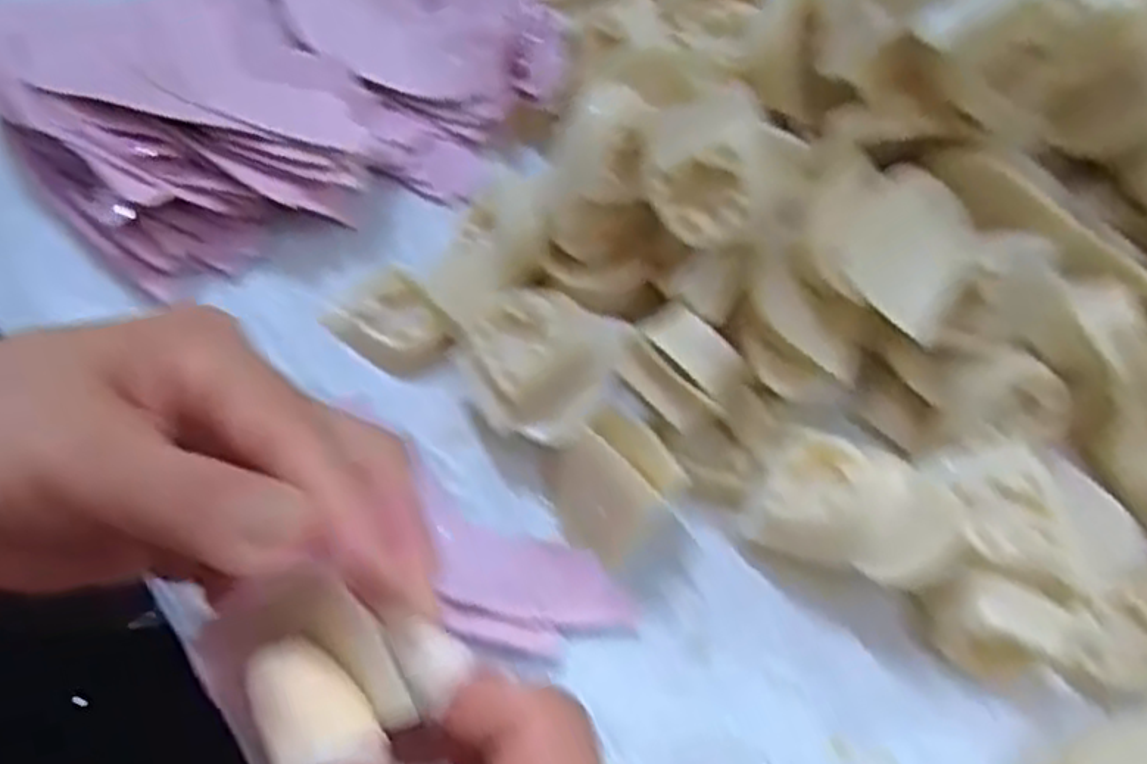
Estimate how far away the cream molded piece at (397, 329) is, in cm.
37.9
